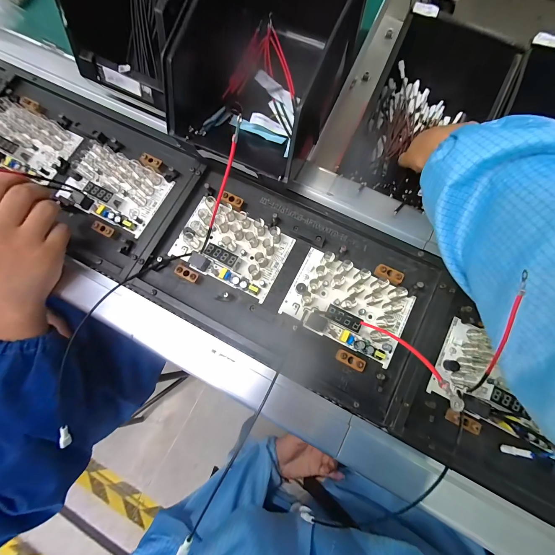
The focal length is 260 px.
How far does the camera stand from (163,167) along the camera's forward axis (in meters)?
0.340

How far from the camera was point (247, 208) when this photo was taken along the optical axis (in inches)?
13.01

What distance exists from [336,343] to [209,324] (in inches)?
5.78

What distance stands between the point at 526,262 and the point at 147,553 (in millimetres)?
501

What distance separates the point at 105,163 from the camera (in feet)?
1.130

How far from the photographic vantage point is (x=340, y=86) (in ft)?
1.084

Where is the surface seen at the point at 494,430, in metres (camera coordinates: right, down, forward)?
(0.226, 0.160, 0.266)

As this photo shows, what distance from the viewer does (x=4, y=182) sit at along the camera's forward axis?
265 mm

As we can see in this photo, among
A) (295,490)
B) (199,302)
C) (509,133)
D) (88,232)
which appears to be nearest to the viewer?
(509,133)

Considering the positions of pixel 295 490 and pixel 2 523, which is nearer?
pixel 2 523

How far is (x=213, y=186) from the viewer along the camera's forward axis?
33.0 cm

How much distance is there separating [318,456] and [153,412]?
831 mm

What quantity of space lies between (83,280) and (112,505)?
1.085m

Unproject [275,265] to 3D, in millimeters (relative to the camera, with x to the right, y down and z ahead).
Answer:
(-2, -14, 314)

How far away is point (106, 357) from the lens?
16.07 inches

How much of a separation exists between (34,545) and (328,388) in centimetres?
140.1

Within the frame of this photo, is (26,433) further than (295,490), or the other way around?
(295,490)

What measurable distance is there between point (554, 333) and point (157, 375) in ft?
1.890

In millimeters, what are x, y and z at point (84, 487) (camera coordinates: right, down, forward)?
(-708, 771, 937)

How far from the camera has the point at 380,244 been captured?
31.4 centimetres

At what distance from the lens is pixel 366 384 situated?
11.02 inches

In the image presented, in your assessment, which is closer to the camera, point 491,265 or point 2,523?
point 491,265

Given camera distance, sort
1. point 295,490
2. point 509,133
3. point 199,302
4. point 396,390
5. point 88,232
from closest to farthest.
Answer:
point 509,133 → point 396,390 → point 199,302 → point 88,232 → point 295,490
